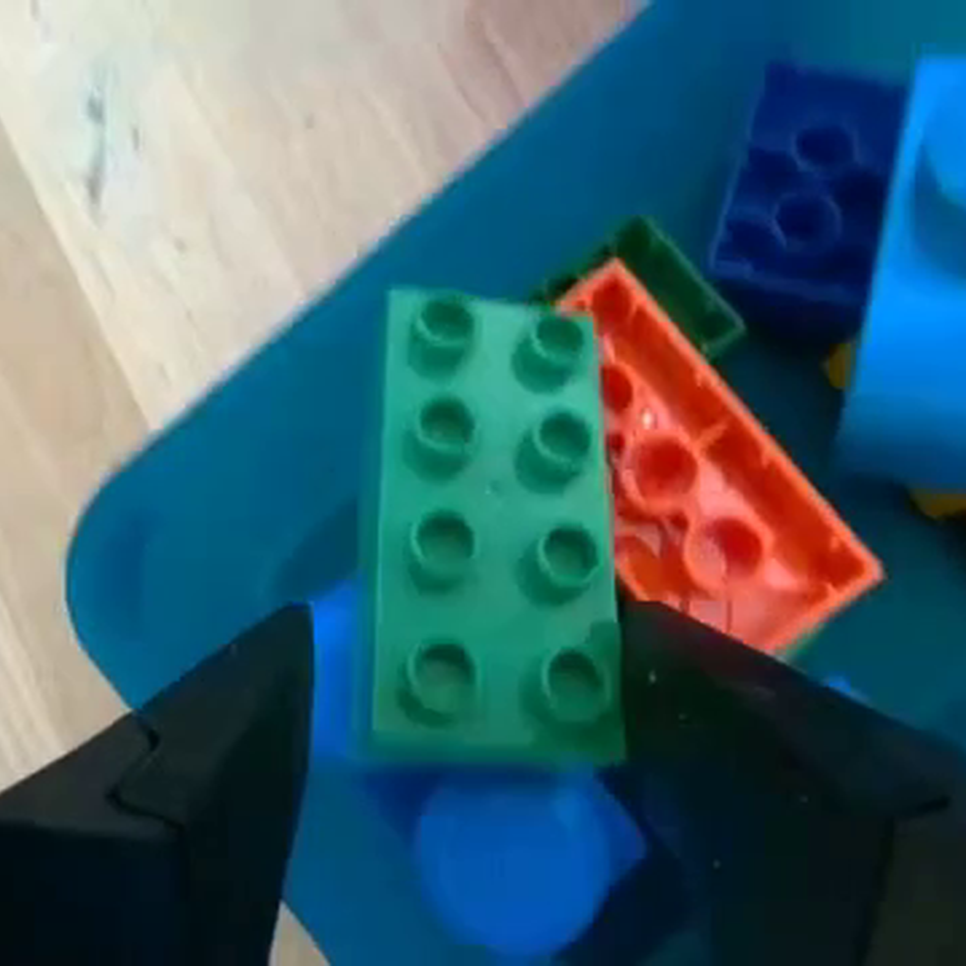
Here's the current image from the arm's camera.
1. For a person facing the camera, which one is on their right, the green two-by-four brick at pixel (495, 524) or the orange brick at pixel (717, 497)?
the green two-by-four brick
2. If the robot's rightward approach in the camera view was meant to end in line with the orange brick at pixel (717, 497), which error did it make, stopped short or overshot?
stopped short
